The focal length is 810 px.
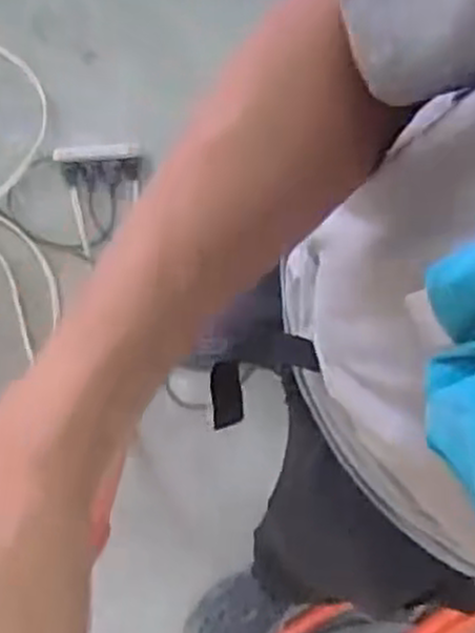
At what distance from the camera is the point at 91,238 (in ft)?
4.737

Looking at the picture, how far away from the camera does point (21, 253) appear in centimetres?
144.1

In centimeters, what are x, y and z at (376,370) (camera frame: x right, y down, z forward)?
(7.2, 2.7, 43.3)

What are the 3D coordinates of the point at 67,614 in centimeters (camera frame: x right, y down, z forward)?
(-5.2, 9.0, 24.9)

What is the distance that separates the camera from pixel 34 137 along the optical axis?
146.5cm

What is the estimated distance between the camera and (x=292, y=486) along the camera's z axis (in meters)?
0.740

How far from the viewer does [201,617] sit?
1.408 metres

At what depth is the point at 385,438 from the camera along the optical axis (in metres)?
0.446

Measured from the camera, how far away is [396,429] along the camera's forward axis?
1.403ft

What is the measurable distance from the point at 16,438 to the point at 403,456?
0.772ft

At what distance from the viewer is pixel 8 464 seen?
0.254 metres

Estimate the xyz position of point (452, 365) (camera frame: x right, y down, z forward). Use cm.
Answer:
(7.1, 1.6, 27.6)

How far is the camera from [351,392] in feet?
1.535
